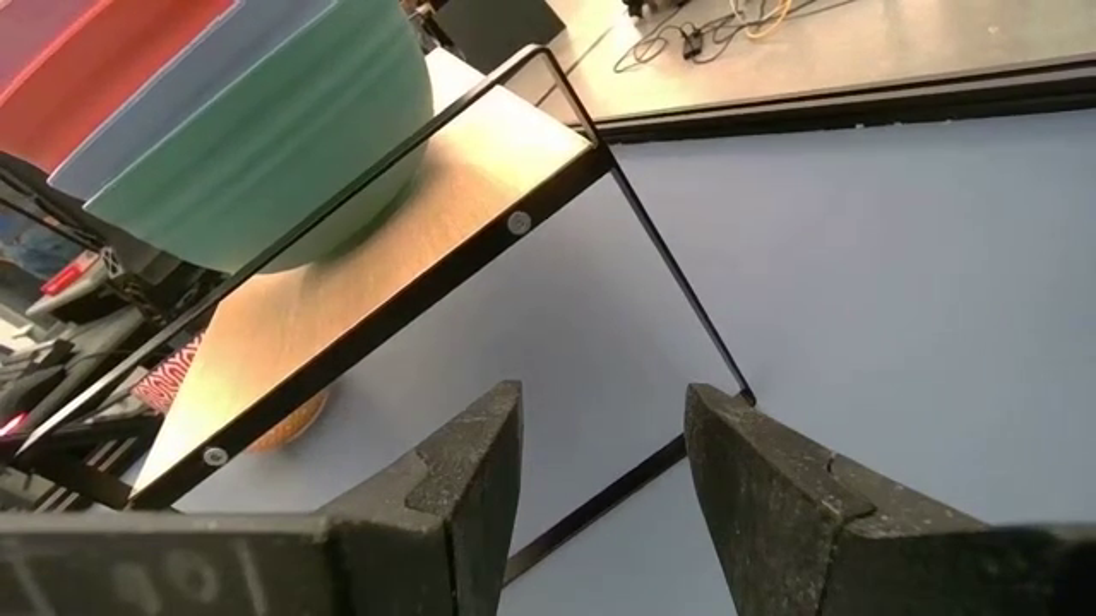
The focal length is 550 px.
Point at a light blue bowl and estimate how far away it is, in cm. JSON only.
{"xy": [252, 28], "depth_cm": 17.3}
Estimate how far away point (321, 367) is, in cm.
19.2
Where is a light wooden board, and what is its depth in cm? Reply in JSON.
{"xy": [504, 146], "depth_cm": 22.9}
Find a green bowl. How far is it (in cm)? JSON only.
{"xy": [305, 120], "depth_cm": 18.8}
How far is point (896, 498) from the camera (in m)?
0.061
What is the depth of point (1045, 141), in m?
0.281
